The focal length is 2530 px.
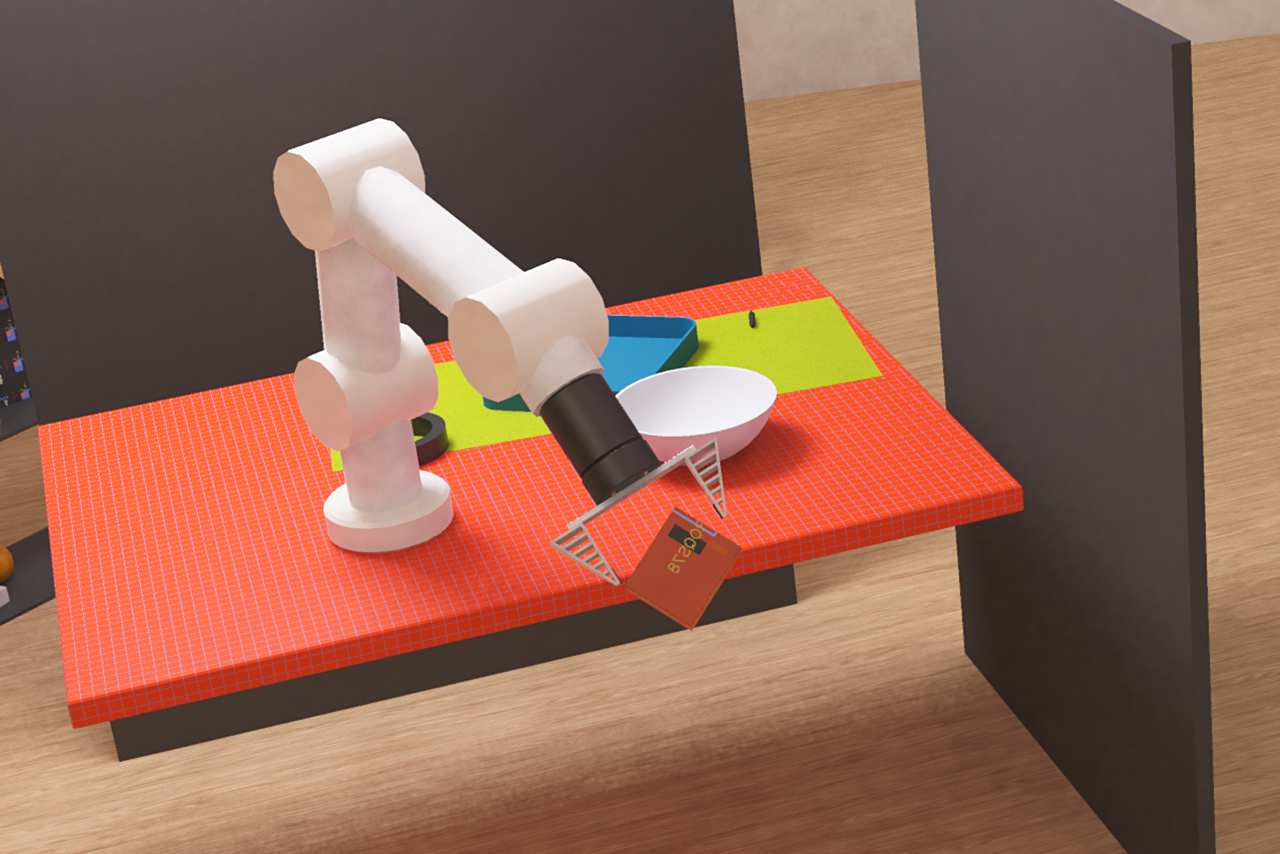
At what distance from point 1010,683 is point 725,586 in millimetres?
487

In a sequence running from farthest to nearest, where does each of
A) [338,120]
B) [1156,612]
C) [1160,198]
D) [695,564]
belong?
[338,120] → [1156,612] → [1160,198] → [695,564]

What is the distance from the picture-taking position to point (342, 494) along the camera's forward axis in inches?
103.37

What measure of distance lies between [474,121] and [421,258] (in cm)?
93.8

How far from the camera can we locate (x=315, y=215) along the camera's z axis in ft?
7.894

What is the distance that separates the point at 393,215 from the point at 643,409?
1.568 ft

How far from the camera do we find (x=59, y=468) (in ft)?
9.395

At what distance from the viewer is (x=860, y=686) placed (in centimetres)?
340.2

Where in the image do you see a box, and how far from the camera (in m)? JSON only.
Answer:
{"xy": [683, 568], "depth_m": 2.235}

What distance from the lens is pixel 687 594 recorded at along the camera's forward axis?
223.0 centimetres

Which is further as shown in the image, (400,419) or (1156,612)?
(1156,612)

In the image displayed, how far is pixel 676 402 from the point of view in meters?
2.756

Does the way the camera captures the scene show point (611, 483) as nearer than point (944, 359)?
Yes

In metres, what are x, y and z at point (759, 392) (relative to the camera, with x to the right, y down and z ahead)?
(0.128, -0.037, 2.717)

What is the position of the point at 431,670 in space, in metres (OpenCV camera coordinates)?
(-0.290, 0.339, 3.523)

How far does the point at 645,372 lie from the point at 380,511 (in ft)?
1.480

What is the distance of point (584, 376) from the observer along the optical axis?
2.264 m

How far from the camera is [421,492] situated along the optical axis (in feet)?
8.544
